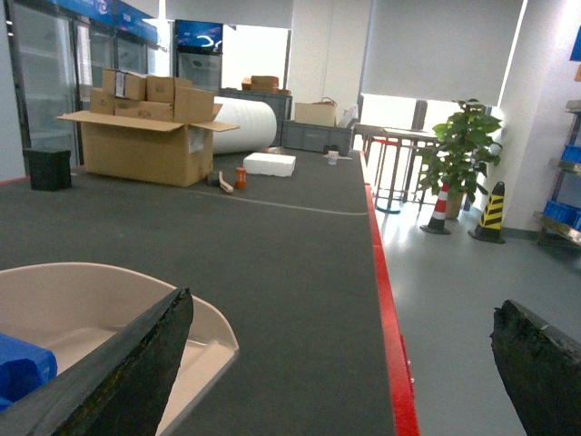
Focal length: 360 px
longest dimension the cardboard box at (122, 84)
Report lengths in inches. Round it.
Best guess, 7 in.
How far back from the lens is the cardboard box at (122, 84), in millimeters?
Roughly 1459 mm from the viewpoint.
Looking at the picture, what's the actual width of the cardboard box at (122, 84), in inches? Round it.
Roughly 4 in.
